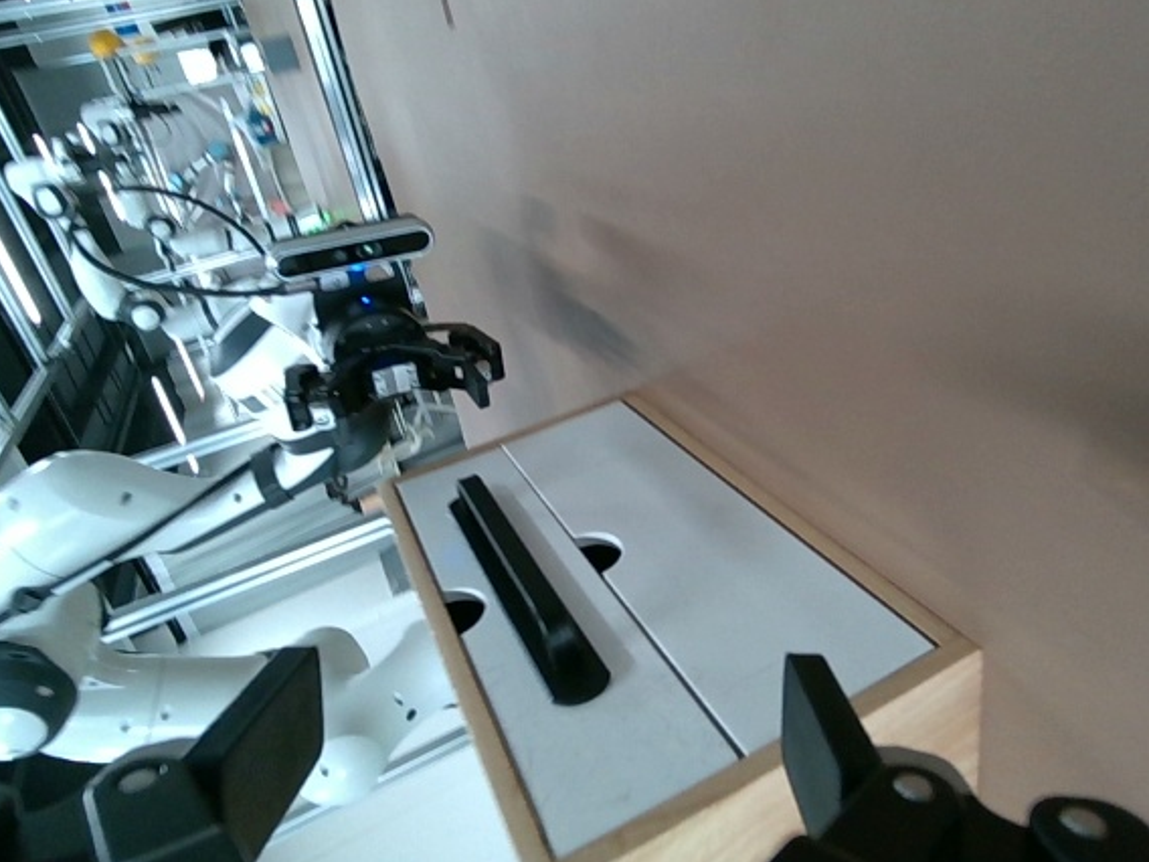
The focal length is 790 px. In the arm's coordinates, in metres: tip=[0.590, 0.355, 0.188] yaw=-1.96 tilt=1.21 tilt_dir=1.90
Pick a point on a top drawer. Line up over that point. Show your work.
Top drawer: at (613, 755)
Going straight down, the gripper lands at: (1140, 379)
Gap right in the picture ≈ -0.031 m
Gap up in the picture ≈ -0.162 m
Picture right, in the arm's axes = (cos(yaw), sin(yaw)) = (cos(-1.96), sin(-1.96)) = (-0.379, -0.925)
Picture up, in the arm's axes = (-sin(yaw), cos(yaw)) = (0.925, -0.379)
Move = gap right × picture right + gap up × picture up = -0.031 × (-0.379, -0.925) + (-0.162) × (0.925, -0.379) = (-0.138, 0.090) m
New position = tip + move = (0.590, 0.355) + (-0.138, 0.090) = (0.452, 0.445) m
Distance to move = √((-0.138)² + 0.090²) = 0.165 m
Lined up to begin with (within 0.02 m)? 0.165 ≥ 0.02, so no
